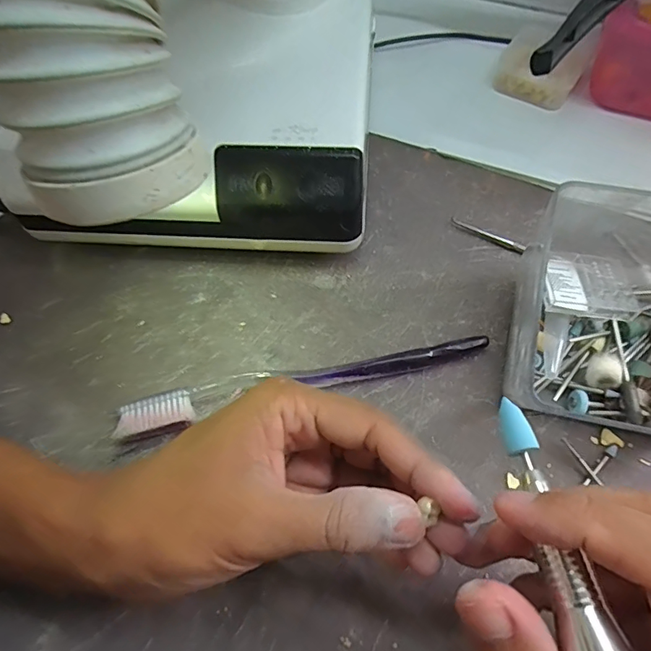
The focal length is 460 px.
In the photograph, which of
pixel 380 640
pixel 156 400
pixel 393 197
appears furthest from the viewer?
pixel 393 197

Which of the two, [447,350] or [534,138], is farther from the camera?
[534,138]

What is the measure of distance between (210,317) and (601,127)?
0.29 metres

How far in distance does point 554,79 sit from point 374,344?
0.762 feet

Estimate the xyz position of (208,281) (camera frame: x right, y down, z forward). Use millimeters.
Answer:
(-68, -25, 270)

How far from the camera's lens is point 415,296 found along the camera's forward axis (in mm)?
261

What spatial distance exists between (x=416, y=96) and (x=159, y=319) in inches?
9.45

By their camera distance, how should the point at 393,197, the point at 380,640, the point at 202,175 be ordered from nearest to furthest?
the point at 202,175 < the point at 380,640 < the point at 393,197

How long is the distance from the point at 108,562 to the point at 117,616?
65 millimetres

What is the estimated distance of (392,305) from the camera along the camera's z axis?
259 mm

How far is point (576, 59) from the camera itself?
316 millimetres

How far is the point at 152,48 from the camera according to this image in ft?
0.47

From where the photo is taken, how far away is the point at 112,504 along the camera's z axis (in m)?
0.16

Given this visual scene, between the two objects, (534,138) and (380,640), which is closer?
(380,640)

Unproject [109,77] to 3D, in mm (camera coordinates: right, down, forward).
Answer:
(-61, -70, 131)

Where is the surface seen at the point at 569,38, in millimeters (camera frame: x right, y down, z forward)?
(134, -157, 253)

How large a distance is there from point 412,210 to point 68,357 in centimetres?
21.7

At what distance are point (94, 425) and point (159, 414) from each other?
38mm

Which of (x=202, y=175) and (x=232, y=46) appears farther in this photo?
(x=232, y=46)

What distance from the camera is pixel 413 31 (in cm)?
34.2

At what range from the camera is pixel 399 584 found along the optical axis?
19.9 centimetres

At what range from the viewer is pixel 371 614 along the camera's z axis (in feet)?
0.64

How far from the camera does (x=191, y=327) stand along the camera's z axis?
0.26 meters
